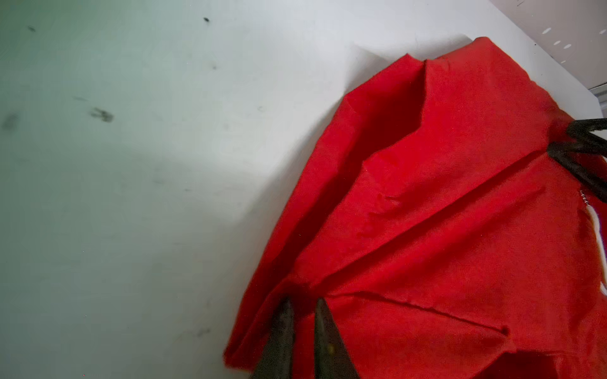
Input: Can you tell how far the spot at pixel x=84, y=339 is from the camera?
Output: 69 mm
Input: Measure the straight-line distance from the spot at pixel x=84, y=339 to the spot at pixel x=112, y=226.
Output: 34 mm
Input: depth from camera for the spot at pixel x=376, y=251
Output: 120 mm
Input: Camera-to-spot at pixel x=114, y=344 range?
Output: 72 mm
